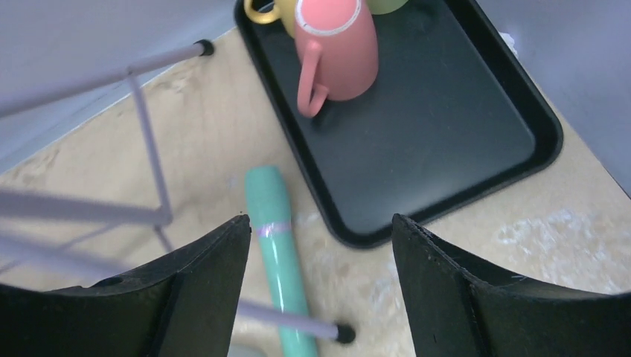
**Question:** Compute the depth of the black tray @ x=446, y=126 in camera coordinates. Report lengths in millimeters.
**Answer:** The camera is 339 millimeters from the black tray @ x=446, y=126.

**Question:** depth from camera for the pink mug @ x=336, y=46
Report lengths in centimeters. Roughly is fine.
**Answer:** Roughly 28 centimeters.

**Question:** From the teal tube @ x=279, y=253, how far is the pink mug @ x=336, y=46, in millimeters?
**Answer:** Close to 197 millimeters.

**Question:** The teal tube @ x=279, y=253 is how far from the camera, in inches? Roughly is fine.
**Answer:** Maybe 12 inches.

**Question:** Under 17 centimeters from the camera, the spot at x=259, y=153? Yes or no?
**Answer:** No

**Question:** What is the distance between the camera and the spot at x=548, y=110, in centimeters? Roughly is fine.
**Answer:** Depth: 30 centimeters.

